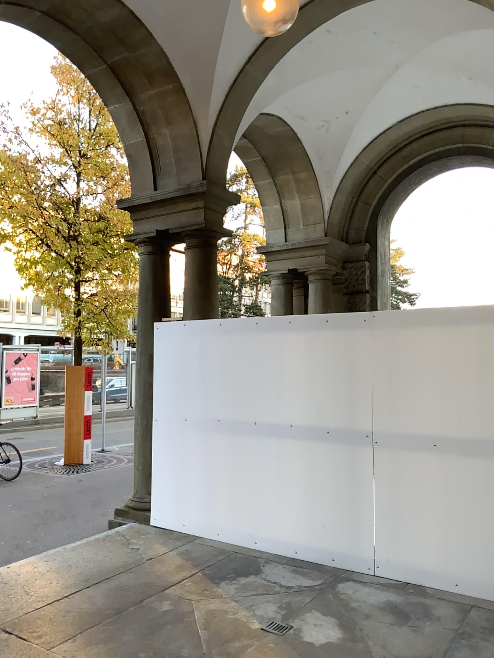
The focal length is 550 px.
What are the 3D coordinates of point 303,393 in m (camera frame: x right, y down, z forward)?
(0.51, 0.63, 4.79)

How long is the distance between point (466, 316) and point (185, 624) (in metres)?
2.89

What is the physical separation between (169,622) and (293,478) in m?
1.67

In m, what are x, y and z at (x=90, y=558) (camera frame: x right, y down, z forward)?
(-1.32, 2.00, 4.63)

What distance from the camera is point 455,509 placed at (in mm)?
4012

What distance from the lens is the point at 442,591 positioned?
395 cm

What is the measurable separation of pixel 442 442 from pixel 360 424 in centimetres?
66

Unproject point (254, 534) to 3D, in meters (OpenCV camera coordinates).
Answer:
(0.08, 1.91, 4.89)

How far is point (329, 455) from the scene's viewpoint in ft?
15.1

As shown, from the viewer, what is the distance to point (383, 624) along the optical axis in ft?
11.3

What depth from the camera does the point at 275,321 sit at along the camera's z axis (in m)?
4.97

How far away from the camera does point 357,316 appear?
181 inches

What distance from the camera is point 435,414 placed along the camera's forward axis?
13.6ft

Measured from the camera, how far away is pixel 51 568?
442 centimetres

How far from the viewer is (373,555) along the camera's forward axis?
432 cm
